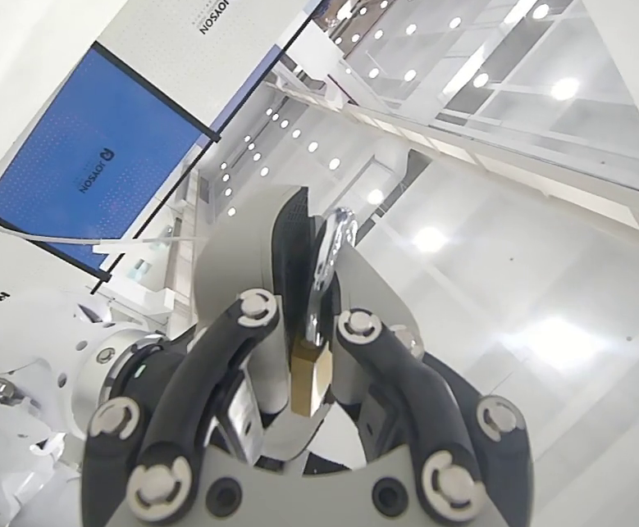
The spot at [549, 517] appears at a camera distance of 3.9 m.
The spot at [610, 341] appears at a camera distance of 4.1 m.
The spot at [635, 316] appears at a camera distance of 4.1 m.
